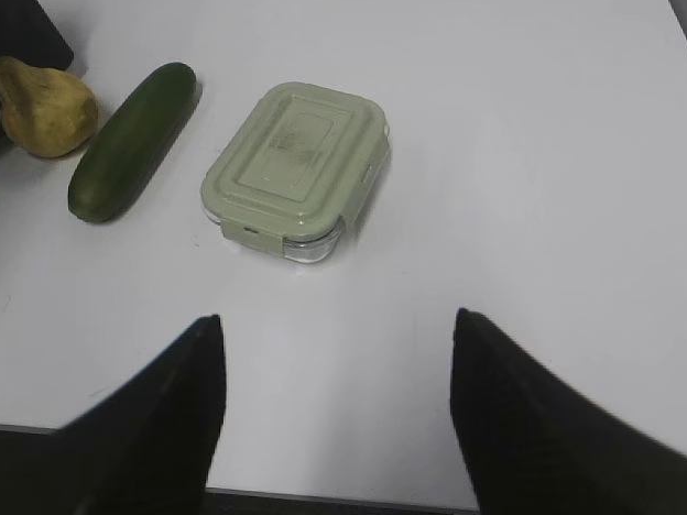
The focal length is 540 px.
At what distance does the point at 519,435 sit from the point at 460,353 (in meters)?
0.030

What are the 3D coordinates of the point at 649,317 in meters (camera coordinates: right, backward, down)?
(0.209, -0.374, 0.041)

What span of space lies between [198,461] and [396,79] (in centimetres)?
45.9

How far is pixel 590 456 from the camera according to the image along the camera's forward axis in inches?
2.74

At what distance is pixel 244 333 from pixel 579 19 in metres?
0.466

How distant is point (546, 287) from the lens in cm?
38.8

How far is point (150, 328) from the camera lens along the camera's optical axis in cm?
37.2

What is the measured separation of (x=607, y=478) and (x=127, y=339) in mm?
351

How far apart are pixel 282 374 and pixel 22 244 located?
0.223 meters

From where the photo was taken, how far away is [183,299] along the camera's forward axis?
38.5 cm

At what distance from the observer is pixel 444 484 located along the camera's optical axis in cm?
32.2

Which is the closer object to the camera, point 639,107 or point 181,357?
point 181,357

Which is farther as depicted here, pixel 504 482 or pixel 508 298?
pixel 508 298

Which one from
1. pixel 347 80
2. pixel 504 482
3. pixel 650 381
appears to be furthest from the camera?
pixel 347 80

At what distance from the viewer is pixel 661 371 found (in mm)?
354

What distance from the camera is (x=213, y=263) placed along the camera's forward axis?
1.317ft

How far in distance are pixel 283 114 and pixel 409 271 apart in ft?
0.487

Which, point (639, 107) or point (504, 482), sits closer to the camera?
point (504, 482)

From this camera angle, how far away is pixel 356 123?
1.287 ft

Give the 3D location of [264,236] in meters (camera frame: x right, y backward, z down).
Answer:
(-0.052, -0.353, -0.014)

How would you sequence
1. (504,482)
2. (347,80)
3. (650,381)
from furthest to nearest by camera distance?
(347,80) > (650,381) > (504,482)

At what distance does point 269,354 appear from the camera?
364 mm

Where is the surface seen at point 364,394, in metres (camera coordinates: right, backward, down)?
(0.014, -0.350, 0.088)
